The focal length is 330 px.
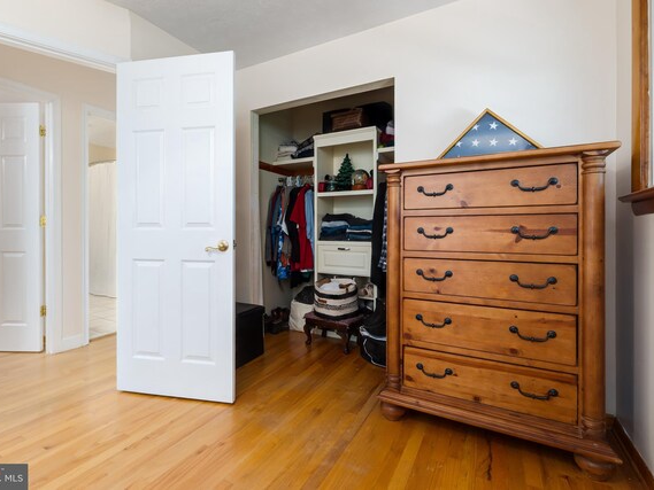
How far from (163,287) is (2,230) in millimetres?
1856

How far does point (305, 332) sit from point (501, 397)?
1.83 meters

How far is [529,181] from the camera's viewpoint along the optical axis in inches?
56.2

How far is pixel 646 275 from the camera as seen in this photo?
1.37 metres

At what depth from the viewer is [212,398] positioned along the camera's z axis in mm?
1870

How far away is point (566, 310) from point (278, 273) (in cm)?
237

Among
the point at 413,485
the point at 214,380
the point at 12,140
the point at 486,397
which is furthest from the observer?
the point at 12,140

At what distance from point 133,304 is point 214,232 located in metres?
0.70

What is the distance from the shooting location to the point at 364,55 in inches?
94.7

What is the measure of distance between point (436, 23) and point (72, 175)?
10.1ft

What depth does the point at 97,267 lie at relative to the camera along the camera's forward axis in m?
4.92

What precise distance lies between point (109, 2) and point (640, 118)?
2.99 m

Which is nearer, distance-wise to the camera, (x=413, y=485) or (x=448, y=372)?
(x=413, y=485)

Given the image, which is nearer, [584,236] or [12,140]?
[584,236]

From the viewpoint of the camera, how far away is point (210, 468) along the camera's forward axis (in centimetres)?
134

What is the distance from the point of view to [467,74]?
2.06m

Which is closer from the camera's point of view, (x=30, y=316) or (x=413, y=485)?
(x=413, y=485)

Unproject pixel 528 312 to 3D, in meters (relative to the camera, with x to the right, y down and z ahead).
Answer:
(0.86, 0.29, 1.43)

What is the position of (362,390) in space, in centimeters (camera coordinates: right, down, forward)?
(22, 92, 206)

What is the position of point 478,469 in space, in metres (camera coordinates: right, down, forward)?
(0.62, 0.93, 1.37)

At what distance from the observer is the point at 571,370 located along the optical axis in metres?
1.36

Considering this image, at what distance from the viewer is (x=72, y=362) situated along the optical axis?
2.43 meters

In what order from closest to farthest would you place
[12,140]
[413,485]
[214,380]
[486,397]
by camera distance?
1. [413,485]
2. [486,397]
3. [214,380]
4. [12,140]
